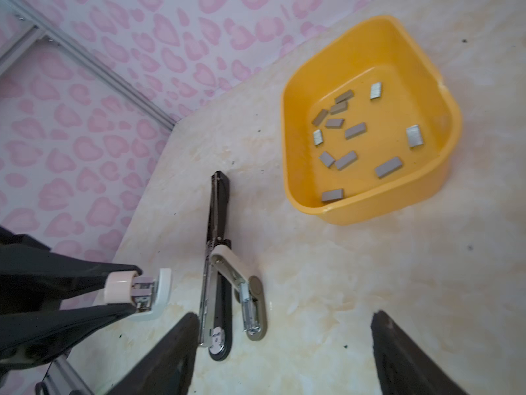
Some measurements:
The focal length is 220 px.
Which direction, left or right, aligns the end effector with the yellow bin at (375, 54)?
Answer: It's right for the yellow bin at (375, 54).
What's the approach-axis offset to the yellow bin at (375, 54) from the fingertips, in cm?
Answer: About 29.6 cm, forward only.
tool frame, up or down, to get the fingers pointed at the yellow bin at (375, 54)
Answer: It's up.
